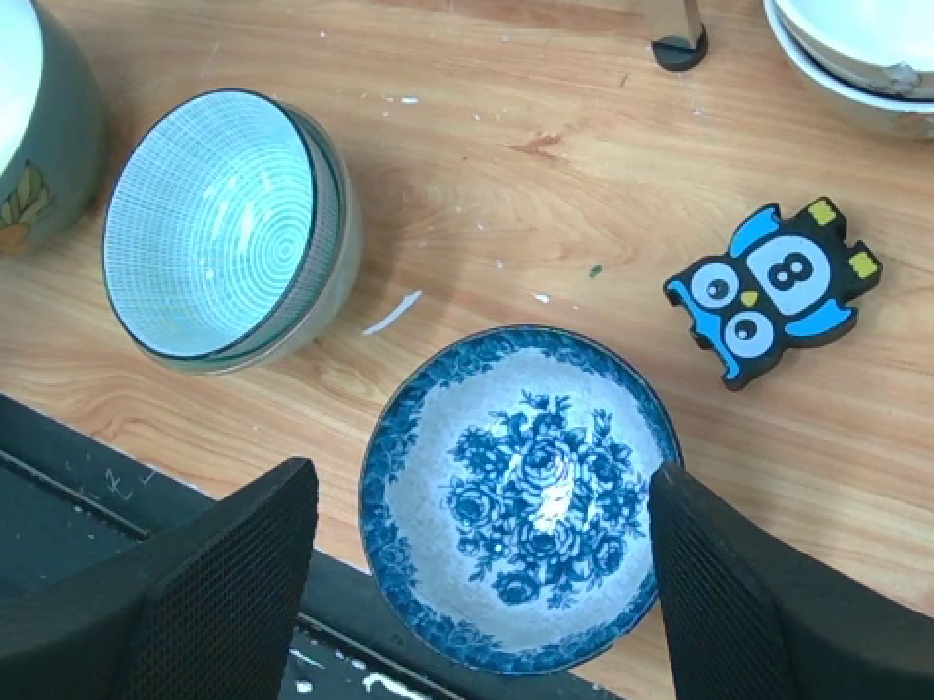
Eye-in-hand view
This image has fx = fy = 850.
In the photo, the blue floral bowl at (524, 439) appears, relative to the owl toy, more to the left.
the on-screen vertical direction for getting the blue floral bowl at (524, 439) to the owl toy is up
